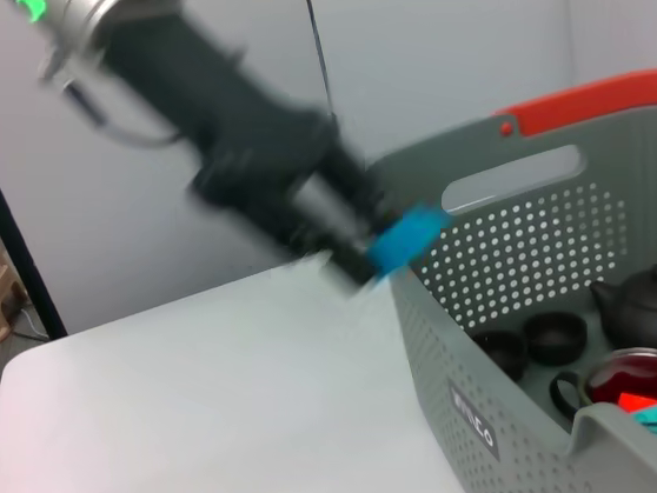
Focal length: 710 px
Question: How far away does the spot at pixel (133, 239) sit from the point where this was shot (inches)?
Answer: I'd say 33.3 in.

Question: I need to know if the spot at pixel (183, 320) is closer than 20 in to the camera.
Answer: no

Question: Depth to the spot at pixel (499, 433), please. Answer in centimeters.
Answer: 33.3 cm, roughly.

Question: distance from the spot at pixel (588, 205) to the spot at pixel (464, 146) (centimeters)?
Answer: Somewhere around 11.5 cm.

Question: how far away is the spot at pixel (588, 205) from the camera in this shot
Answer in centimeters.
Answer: It's 53.8 cm away.

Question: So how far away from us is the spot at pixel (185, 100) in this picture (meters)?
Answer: The depth is 0.363 m.

